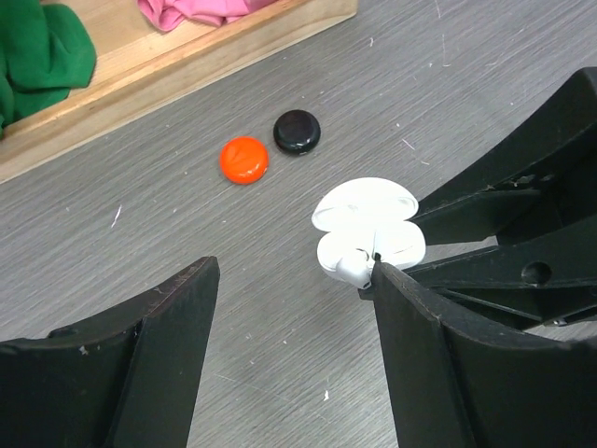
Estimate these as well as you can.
The approach-axis offset between the TCP and the orange puck at (243, 158) is 0.200 meters.
Along the gripper's pointing direction, the green knit garment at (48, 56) lies ahead of the fingertips by 0.327 meters.
The sideways correction needed to align the end effector with the orange puck at (243, 158) is 0.053 meters to the left.
Measured along the approach axis, the fingertips are short of the black round puck at (297, 131) by 0.228 meters.
With respect to the fingers, the green knit garment is located on the left.
